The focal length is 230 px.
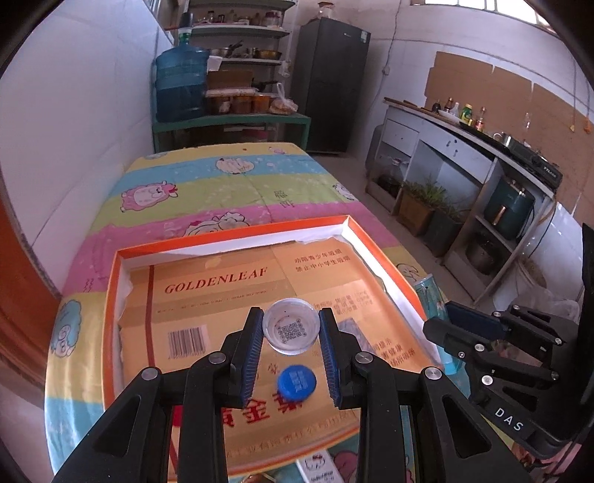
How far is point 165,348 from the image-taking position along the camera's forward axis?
0.163 m

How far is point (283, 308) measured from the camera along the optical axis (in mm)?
121

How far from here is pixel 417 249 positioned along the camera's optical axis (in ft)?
4.064

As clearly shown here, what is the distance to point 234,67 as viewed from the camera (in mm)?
1599

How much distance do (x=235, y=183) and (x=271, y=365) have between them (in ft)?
1.117

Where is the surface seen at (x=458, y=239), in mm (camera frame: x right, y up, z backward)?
(917, 84, -1029)

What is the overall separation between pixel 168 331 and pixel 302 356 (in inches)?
4.76

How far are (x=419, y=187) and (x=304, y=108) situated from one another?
1.297m

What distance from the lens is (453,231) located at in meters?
1.044

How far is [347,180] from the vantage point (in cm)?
182.4

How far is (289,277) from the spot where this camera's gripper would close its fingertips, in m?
0.120

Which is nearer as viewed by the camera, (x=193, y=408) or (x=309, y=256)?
(x=193, y=408)

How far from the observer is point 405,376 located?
0.069 m

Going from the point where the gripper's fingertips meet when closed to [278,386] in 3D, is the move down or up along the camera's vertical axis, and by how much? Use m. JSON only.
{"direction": "down", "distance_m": 0.068}

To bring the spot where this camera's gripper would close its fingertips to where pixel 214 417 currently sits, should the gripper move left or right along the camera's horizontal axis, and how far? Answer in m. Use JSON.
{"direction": "left", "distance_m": 0.022}

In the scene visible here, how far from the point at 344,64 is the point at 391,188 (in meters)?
1.366

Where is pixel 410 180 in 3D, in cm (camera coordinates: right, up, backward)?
(76.4, 48.4, -129.5)

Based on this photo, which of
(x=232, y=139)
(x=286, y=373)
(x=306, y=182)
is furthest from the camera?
(x=232, y=139)

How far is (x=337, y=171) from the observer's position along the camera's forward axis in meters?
1.947

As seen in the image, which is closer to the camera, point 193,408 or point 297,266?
point 193,408

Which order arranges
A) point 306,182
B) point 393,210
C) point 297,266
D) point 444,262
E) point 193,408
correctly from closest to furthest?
point 193,408
point 297,266
point 306,182
point 444,262
point 393,210

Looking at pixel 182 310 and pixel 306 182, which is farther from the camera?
pixel 306 182

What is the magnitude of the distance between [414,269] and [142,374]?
33.0cm

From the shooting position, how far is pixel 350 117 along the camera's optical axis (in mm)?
2051

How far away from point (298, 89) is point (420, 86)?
1.136m

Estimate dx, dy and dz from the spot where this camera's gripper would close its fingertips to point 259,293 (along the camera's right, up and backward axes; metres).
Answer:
(-0.033, -0.004, -0.095)

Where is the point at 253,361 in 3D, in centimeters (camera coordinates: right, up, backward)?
(-1.6, -4.5, -8.8)
